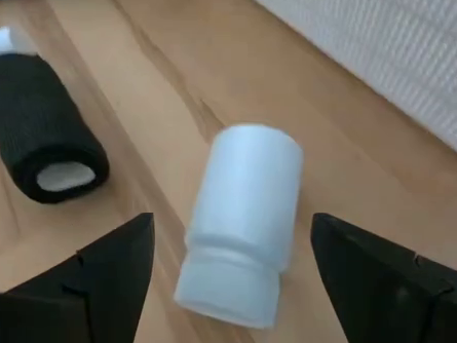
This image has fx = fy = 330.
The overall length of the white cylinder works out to 7.3 cm.
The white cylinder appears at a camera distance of 11.4 cm.
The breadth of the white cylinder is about 3.7 cm.
